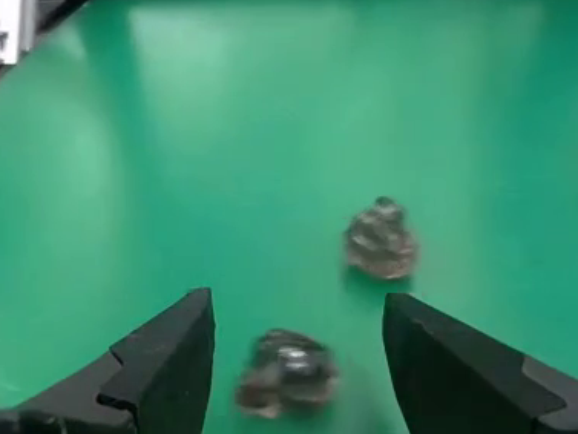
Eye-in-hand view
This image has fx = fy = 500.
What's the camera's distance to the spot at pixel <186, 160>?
around 20.7 cm

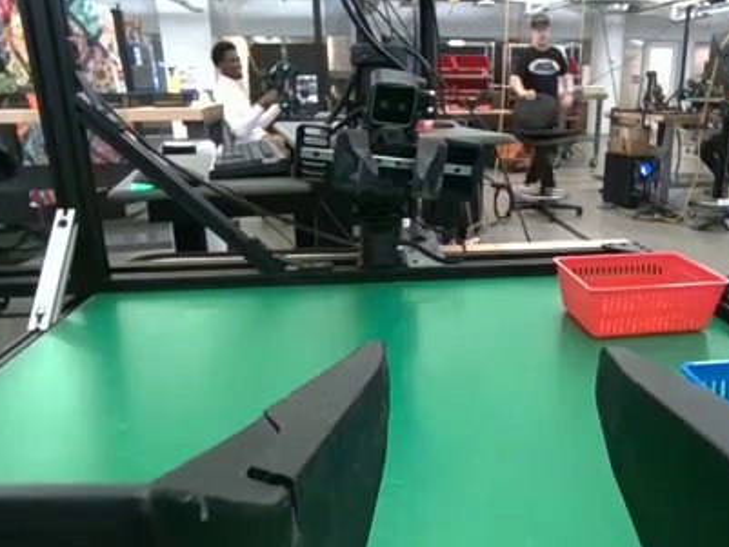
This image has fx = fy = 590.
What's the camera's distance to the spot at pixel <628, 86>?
around 443.6 cm

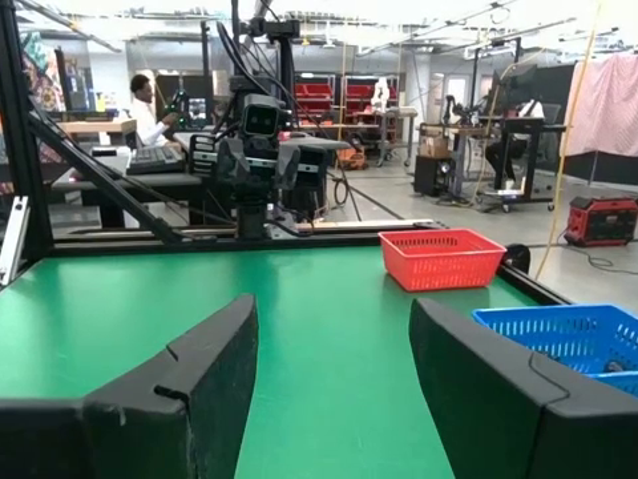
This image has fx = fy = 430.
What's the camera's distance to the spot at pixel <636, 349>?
around 44.3 cm

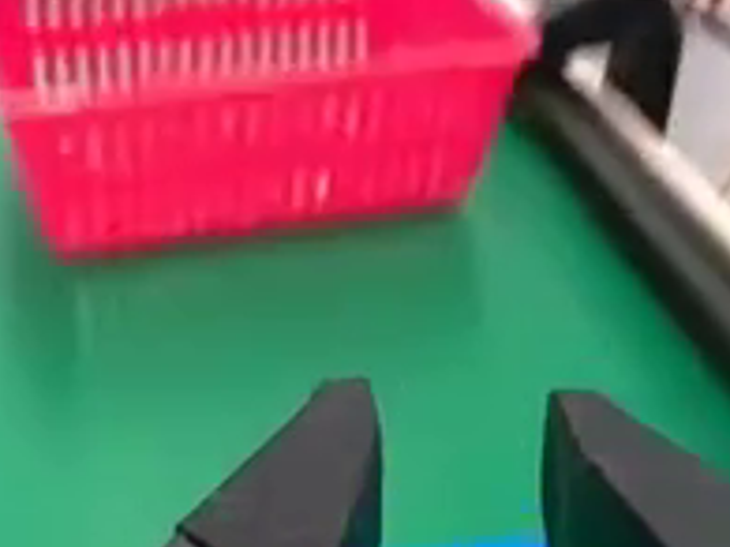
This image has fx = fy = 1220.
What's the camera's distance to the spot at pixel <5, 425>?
around 29.2 cm

